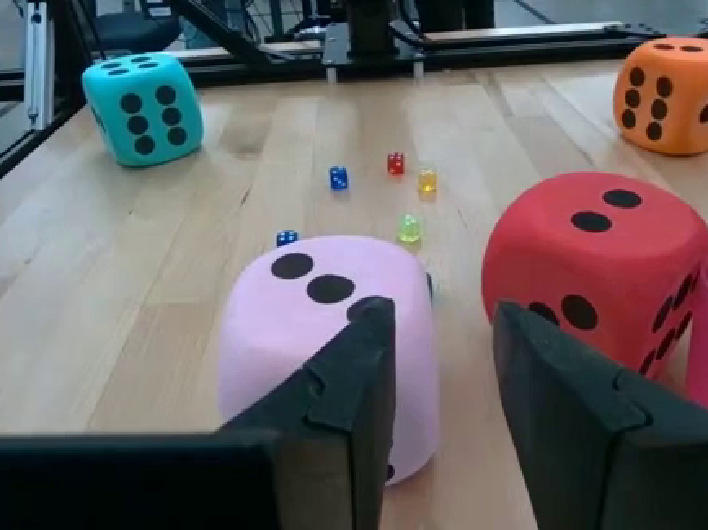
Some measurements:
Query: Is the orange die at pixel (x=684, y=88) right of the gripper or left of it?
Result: That's right.
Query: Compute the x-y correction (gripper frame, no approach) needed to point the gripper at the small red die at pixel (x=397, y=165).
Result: To center the small red die at pixel (x=397, y=165) on the tool axis, the gripper moves 14 millimeters left and 47 millimeters down.
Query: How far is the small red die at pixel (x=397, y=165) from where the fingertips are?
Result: 342 millimeters, roughly.
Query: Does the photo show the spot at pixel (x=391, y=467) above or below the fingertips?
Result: The spot at pixel (x=391, y=467) appears below the fingertips in the photo.
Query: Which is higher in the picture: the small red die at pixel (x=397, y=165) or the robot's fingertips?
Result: In the picture, the small red die at pixel (x=397, y=165) appears higher than the robot's fingertips.
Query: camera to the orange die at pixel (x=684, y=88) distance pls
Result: The orange die at pixel (x=684, y=88) sits about 422 millimeters away.
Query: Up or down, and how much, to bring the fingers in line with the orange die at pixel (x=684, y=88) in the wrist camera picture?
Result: Just 16 millimeters up.
